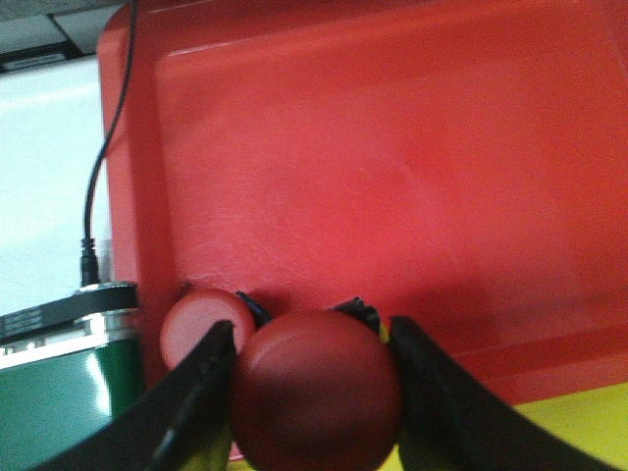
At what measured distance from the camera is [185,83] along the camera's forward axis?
0.308 meters

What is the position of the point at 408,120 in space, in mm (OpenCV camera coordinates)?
(60, -64, 298)

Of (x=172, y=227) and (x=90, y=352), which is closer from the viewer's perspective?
(x=90, y=352)

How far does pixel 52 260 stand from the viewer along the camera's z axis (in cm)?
28.3

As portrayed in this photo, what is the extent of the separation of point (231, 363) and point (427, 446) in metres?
0.040

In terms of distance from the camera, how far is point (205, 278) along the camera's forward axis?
0.903 ft

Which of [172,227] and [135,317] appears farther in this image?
[172,227]

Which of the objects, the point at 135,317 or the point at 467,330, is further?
the point at 467,330

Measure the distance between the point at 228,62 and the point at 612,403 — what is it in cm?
29.1

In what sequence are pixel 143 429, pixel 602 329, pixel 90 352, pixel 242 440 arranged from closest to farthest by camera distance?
pixel 143 429 → pixel 242 440 → pixel 90 352 → pixel 602 329

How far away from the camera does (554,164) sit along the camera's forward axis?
0.944ft

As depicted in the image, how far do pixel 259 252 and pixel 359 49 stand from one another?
0.476 feet

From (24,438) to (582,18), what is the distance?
377 mm

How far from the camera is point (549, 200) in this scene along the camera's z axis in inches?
11.13

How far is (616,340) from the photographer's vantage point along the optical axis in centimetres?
24.5

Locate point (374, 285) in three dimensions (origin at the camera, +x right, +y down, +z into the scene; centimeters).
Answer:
(3.6, 3.5, 27.5)

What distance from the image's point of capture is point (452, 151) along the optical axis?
0.292m

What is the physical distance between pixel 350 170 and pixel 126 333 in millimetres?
154

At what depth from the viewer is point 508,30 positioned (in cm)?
30.9

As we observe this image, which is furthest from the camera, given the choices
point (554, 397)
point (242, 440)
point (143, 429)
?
point (554, 397)

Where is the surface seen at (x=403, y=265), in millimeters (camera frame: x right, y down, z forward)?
(53, 24, 277)

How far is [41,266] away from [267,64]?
182 mm

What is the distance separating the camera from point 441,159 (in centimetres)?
29.1
